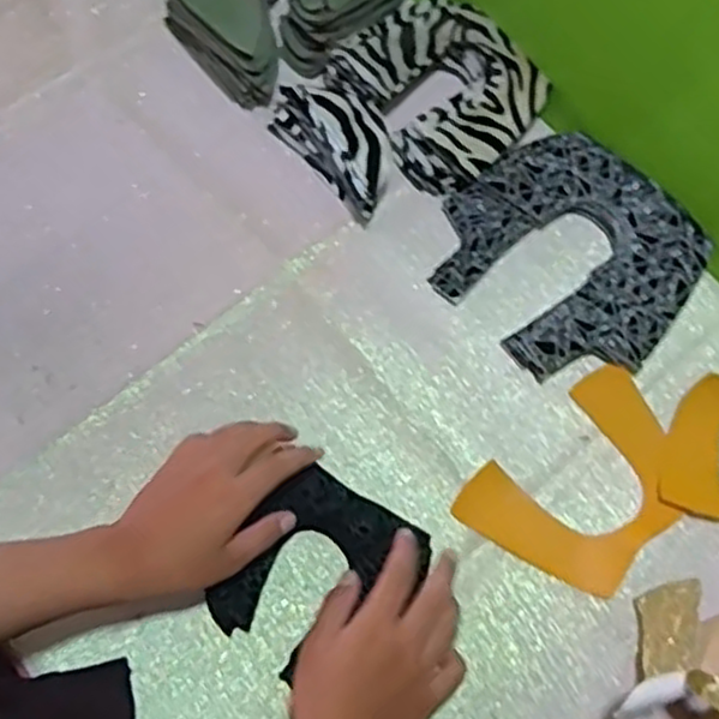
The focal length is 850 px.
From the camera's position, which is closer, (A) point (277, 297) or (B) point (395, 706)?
(B) point (395, 706)

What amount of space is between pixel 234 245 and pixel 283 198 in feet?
0.20

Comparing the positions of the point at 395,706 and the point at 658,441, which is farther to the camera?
the point at 658,441

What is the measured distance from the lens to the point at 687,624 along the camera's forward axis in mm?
569

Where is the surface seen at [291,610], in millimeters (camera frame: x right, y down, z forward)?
(-48, 174, 592)

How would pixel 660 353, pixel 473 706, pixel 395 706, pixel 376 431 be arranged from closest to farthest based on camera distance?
pixel 395 706 → pixel 473 706 → pixel 376 431 → pixel 660 353

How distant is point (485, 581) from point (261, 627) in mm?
161

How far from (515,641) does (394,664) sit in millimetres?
117

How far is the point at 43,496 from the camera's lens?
1.988ft

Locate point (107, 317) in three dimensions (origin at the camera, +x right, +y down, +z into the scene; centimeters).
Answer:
(-20.2, -3.4, 66.6)

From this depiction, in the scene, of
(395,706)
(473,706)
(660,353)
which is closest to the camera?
(395,706)

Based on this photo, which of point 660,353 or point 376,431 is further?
point 660,353

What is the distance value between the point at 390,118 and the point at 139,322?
0.30m

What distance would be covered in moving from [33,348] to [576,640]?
455mm

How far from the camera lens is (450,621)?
0.55m

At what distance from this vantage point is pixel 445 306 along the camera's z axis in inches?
26.96

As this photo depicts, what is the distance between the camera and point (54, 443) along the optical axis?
623 mm

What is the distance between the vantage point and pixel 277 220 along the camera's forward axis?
0.71m

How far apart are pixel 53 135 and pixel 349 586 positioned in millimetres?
467

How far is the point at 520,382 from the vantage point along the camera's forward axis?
2.189ft

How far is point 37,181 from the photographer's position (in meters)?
0.71

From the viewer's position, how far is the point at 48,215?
0.70 m

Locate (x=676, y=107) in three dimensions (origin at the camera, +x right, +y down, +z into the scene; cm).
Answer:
(24.8, -19.8, 67.4)
